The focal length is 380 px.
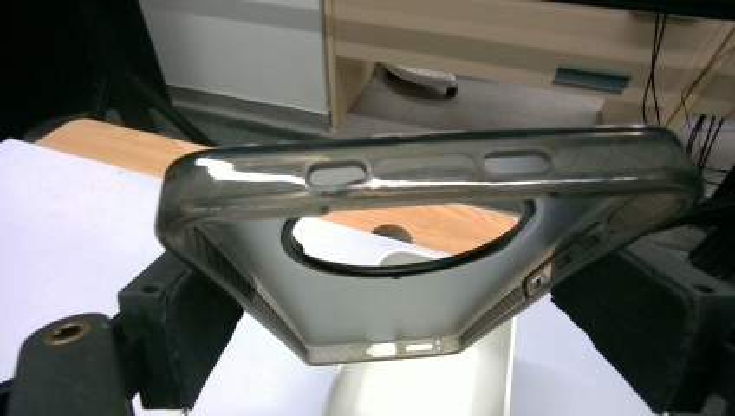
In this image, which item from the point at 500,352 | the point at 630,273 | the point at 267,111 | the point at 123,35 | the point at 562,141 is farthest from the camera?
the point at 267,111

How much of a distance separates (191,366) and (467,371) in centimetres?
28.0

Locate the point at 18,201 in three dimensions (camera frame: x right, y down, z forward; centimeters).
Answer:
(-40.8, -0.6, 43.8)

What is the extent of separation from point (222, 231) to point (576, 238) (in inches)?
2.47

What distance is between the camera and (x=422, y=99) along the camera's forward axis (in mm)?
1809

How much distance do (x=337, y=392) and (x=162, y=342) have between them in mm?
180

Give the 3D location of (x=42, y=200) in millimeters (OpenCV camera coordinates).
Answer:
(-382, -9, 441)

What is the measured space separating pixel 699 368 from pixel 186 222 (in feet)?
0.28

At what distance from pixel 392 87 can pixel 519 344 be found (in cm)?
172.4

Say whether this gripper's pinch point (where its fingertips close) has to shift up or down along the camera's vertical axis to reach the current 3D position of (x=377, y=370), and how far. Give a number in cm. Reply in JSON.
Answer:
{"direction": "down", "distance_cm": 12.6}

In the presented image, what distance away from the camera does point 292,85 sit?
1.55 metres

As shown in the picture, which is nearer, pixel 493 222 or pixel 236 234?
pixel 236 234

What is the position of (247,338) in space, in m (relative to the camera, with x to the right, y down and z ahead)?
(-0.103, 0.114, 0.325)

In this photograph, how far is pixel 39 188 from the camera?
45.5cm

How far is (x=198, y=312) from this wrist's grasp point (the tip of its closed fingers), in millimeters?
59

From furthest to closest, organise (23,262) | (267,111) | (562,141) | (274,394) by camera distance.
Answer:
(267,111), (23,262), (274,394), (562,141)

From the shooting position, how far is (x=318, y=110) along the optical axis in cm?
159.9

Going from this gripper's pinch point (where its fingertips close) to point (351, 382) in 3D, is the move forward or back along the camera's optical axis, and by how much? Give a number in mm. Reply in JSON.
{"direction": "forward", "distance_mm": 162}

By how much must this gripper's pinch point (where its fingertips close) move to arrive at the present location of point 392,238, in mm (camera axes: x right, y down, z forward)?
(20, 28, 313)

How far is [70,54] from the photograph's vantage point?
3.915 ft

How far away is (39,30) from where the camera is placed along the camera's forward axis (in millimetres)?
1084

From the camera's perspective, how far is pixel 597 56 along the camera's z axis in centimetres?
115.8

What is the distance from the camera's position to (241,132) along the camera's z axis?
164.0 centimetres

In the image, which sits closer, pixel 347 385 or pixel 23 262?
pixel 347 385

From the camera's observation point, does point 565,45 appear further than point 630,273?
Yes

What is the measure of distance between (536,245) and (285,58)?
155.2 centimetres

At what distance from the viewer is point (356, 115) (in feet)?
5.59
